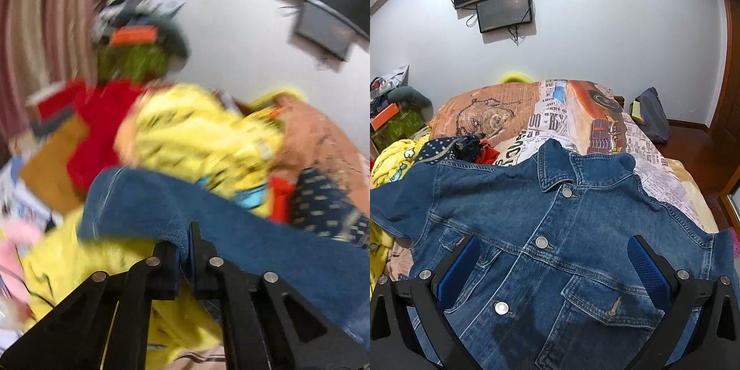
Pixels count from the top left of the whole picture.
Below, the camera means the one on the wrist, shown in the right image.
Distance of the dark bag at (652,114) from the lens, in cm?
about 120.5 cm
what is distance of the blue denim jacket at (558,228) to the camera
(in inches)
about 9.5 in
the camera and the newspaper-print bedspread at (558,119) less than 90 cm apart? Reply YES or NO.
YES
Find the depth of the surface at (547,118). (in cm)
about 50.7 cm
